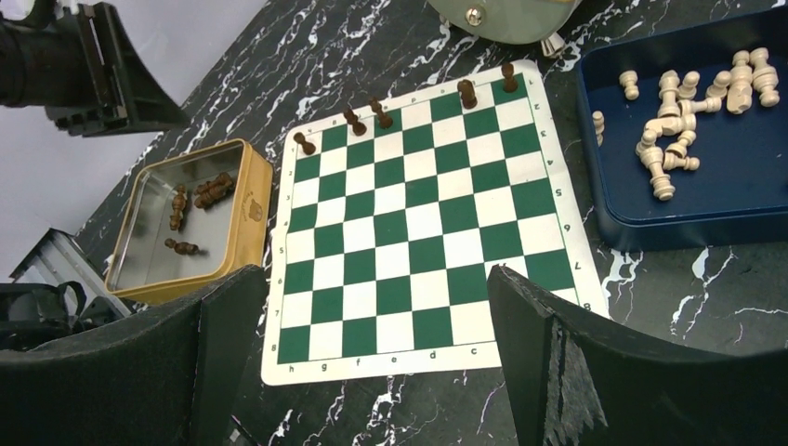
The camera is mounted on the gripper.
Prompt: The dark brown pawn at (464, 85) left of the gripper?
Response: No

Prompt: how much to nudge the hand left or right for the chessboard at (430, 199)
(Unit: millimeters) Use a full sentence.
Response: The left/right gap between the gripper fingers and the chessboard at (430, 199) measures 49 mm to the right.

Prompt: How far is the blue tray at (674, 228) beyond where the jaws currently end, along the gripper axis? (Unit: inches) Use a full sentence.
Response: The approach depth from the fingertips to the blue tray at (674, 228) is about 4.2 in.

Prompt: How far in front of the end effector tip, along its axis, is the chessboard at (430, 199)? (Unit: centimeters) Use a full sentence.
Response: Looking down the gripper's axis, the fingertips are behind the chessboard at (430, 199) by 21.7 cm.

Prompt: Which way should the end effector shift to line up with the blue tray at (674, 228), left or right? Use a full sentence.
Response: With respect to the fingers, the blue tray at (674, 228) is located on the right.

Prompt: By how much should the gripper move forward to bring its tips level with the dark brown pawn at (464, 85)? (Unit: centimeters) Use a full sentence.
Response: Moving straight along its axis, the tool tip reaches the level of the dark brown pawn at (464, 85) after 31.6 cm.

